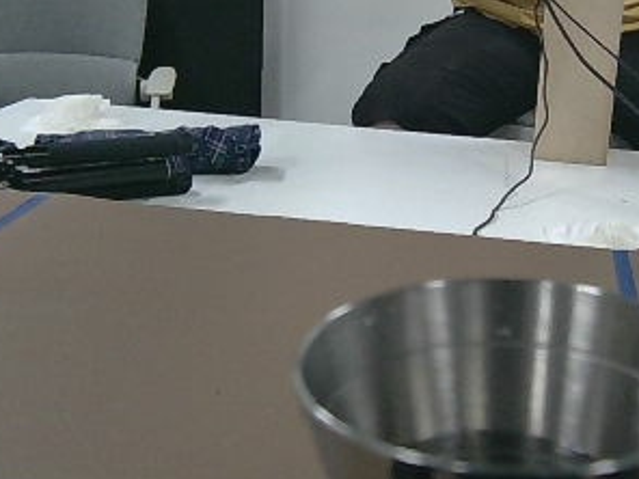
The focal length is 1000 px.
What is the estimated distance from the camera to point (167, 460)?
41.8cm

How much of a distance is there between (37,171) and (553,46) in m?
0.616

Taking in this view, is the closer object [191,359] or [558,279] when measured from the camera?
[191,359]

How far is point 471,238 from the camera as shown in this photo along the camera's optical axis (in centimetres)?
66.6

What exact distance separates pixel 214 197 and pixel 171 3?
1.493m

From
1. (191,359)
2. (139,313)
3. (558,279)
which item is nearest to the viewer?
(191,359)

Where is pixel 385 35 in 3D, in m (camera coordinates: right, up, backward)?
(0.166, 0.519, -2.521)

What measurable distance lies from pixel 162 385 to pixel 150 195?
590 millimetres

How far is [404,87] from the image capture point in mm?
1439

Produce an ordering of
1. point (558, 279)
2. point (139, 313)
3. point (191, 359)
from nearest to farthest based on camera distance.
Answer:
1. point (191, 359)
2. point (139, 313)
3. point (558, 279)

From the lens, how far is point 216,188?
1.093 meters

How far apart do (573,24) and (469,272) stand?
680 millimetres

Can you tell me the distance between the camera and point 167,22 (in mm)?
2457

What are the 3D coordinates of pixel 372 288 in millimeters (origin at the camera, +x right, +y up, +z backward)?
(31, -28, -585)

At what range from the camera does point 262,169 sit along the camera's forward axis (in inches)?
46.09

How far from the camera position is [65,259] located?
24.33 inches

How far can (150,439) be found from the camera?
17.00 inches

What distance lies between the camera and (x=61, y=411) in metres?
0.454

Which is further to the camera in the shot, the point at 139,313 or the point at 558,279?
the point at 558,279

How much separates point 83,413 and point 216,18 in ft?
6.852

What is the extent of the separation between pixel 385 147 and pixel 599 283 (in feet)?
2.304

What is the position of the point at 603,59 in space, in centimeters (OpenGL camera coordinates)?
(34.9, 22.1, -119.8)

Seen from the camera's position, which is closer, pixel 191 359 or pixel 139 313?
pixel 191 359
